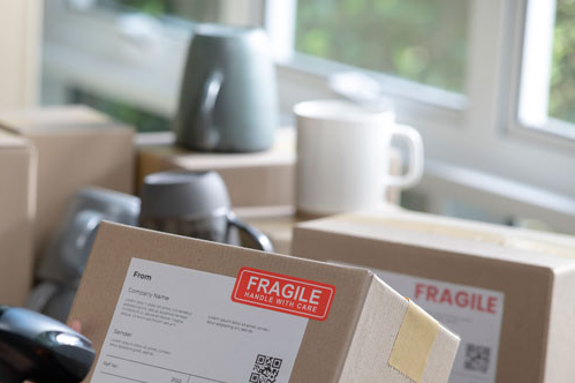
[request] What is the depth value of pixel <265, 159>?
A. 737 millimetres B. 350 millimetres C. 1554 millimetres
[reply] C
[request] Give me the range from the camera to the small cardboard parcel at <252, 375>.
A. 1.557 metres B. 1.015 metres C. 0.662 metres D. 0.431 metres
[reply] B
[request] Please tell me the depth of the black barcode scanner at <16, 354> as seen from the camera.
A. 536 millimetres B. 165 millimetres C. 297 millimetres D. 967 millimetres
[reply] D
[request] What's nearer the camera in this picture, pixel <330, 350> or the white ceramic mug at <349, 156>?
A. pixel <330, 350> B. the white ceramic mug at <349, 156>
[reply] A
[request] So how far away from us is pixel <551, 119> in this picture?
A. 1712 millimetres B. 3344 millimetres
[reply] A
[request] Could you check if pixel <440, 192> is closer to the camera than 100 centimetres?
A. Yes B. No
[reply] B
